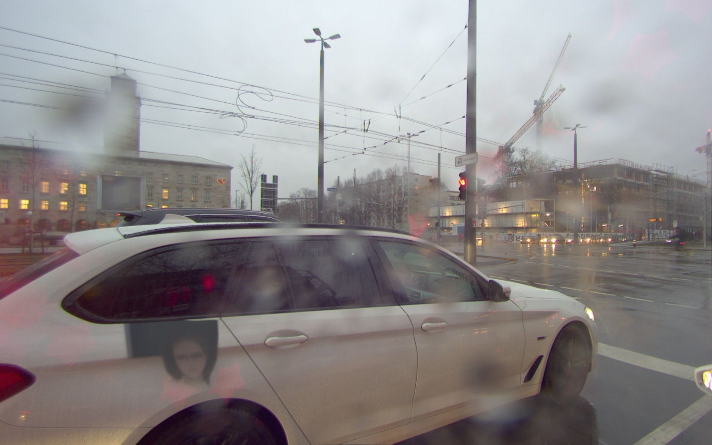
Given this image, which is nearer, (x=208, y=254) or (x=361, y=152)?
(x=208, y=254)

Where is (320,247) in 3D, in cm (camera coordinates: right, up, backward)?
(-24, -13, -228)

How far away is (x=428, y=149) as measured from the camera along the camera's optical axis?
49.3ft

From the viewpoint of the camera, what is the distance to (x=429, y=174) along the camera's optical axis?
15.3m

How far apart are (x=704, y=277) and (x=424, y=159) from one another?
9.57m

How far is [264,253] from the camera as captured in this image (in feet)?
6.77

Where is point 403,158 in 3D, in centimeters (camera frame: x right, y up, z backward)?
(188, 272, -1541)

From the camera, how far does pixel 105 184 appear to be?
151ft

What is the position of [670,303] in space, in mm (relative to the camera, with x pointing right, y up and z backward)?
(6147, -1486, -7198)

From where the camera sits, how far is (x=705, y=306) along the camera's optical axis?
6.97 metres

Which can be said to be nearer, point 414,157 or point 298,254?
point 298,254

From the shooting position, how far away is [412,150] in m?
15.2

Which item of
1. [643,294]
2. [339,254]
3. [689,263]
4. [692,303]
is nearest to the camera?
[339,254]

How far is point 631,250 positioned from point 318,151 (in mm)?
33712

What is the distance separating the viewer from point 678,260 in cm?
2309

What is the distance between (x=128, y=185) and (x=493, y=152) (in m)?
48.0

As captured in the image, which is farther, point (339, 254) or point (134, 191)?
point (134, 191)

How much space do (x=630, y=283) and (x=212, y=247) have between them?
10931mm

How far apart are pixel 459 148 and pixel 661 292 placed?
8.41 m

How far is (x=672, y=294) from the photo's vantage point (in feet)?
26.0

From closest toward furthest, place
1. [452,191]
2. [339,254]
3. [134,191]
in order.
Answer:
[339,254] → [452,191] → [134,191]

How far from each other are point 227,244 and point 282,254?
12.7 inches

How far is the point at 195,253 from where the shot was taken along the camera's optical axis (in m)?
1.96
